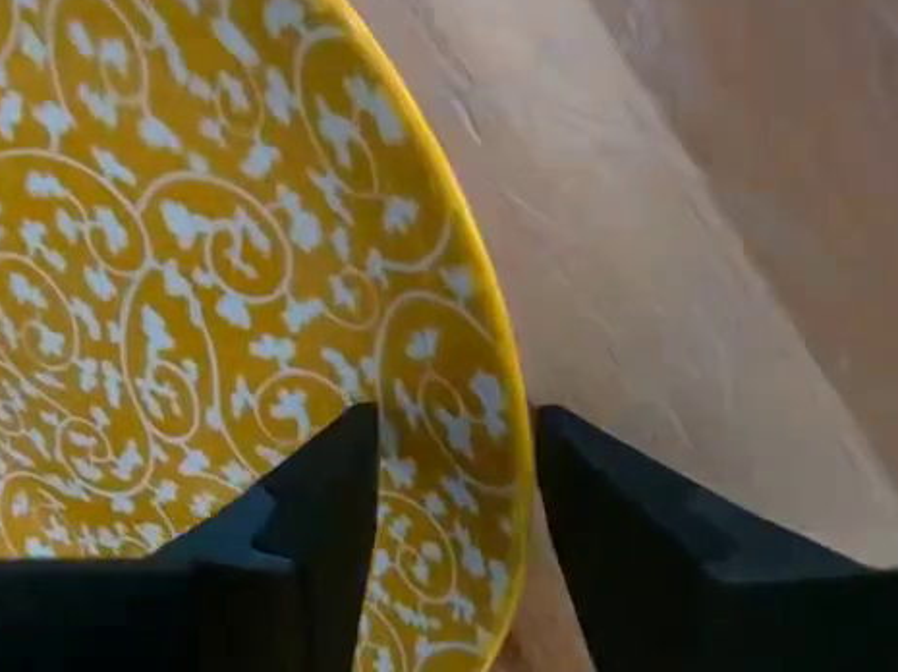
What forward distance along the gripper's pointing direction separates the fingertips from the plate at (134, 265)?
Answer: 0.021 metres.
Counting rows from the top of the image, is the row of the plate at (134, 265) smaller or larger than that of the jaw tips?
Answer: The row number is smaller for the plate at (134, 265).
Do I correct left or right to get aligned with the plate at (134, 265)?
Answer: Looks like left.
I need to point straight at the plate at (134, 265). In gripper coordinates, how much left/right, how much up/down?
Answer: Shift 0.063 metres left and 0.025 metres up.
